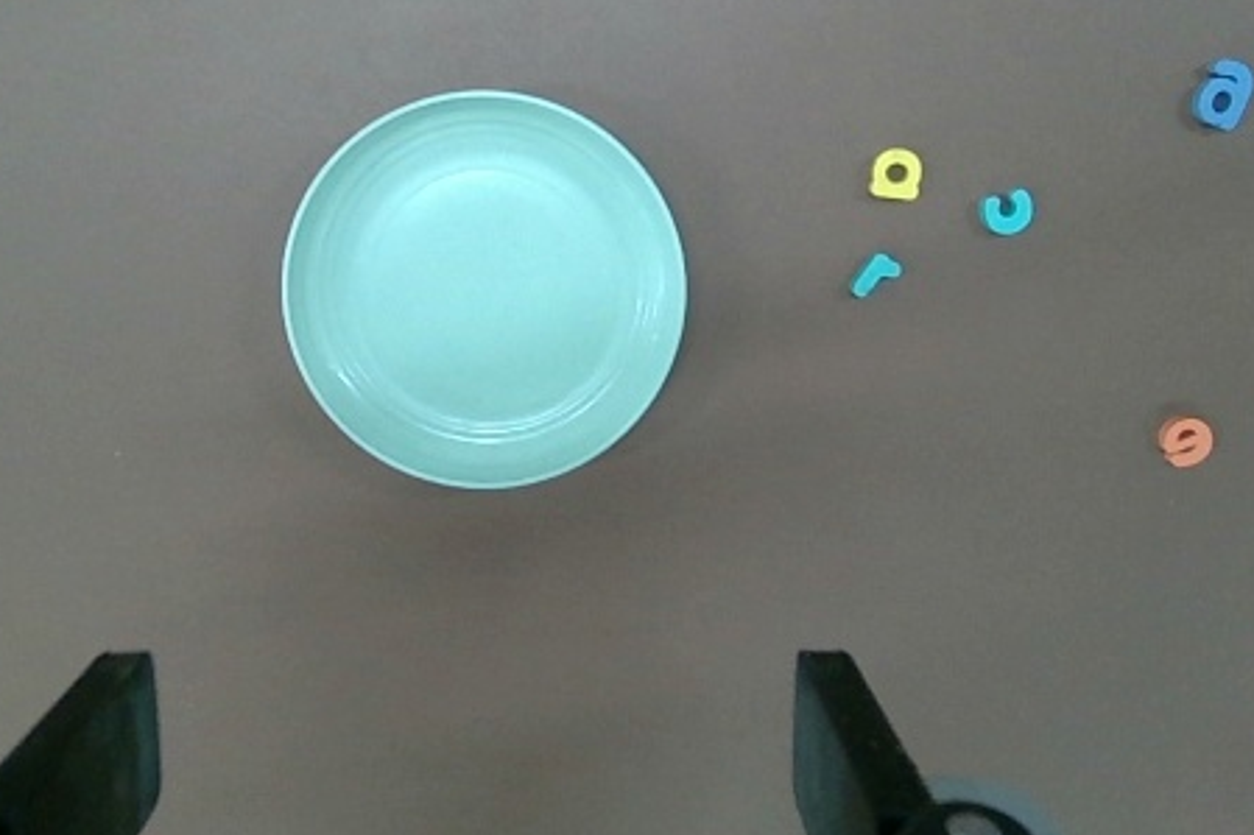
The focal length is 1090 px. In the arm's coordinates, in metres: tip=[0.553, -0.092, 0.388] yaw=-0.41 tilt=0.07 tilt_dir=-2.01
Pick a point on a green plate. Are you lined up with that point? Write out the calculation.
Green plate: at (484, 289)
Spot straight below the gripper: (529, 268)
Gap right in the picture ≈ -0.023 m
Gap up in the picture ≈ -0.010 m
Picture right, in the arm's axes = (cos(yaw), sin(yaw)) = (cos(-0.41), sin(-0.41)) = (0.917, -0.399)
Picture up, in the arm's axes = (-sin(yaw), cos(yaw)) = (0.399, 0.917)
Move = gap right × picture right + gap up × picture up = -0.023 × (0.917, -0.399) + (-0.010) × (0.399, 0.917) = (-0.025, 0.000) m
Target = tip + move = (0.553, -0.092) + (-0.025, 0.000) = (0.528, -0.092) m
Length of the move = √((-0.025)² + 0.000²) = 0.025 m
Lined up (within 0.02 m)? 0.025 ≥ 0.02, so no
